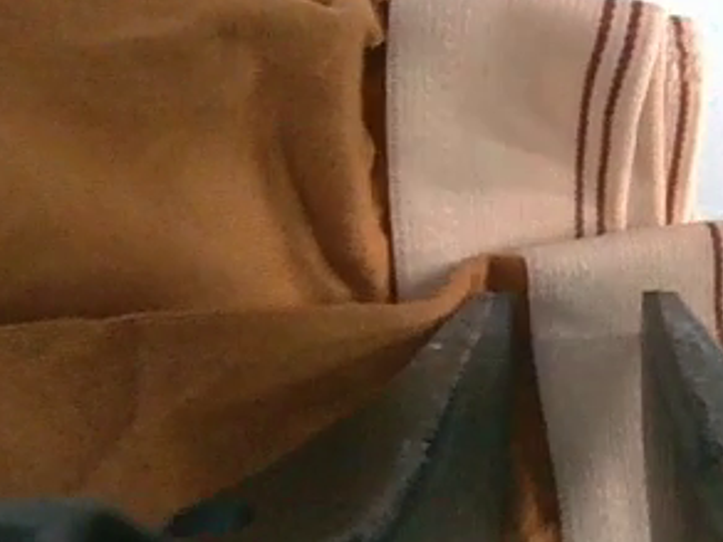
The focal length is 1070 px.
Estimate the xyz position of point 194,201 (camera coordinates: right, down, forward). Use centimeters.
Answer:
(-1.9, -0.8, 13.0)

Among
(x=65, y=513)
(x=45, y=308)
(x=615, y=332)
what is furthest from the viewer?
(x=615, y=332)

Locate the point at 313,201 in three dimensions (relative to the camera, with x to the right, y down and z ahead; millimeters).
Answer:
(-5, -9, 138)

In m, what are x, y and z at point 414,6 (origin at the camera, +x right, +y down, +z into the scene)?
(0.007, -0.035, 0.139)

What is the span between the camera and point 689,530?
0.279 ft

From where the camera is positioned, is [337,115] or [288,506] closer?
[288,506]

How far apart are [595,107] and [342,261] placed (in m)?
0.040

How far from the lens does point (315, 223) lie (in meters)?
0.139

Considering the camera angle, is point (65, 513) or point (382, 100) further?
point (382, 100)

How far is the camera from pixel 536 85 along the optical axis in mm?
142

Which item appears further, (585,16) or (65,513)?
(585,16)

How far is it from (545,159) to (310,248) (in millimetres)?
34

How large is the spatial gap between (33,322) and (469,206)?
0.180 ft

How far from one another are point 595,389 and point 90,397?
0.213 ft

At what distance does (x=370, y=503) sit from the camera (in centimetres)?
8.1

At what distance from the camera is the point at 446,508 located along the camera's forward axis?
0.314ft

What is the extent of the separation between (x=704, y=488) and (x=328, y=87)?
74 mm

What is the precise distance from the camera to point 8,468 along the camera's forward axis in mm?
122

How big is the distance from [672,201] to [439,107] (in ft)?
0.126

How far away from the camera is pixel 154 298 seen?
0.417 feet

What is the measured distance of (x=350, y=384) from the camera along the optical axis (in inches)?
5.26

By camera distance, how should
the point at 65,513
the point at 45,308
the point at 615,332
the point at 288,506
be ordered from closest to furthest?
the point at 65,513 → the point at 288,506 → the point at 45,308 → the point at 615,332

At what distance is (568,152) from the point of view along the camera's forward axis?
14.4 centimetres
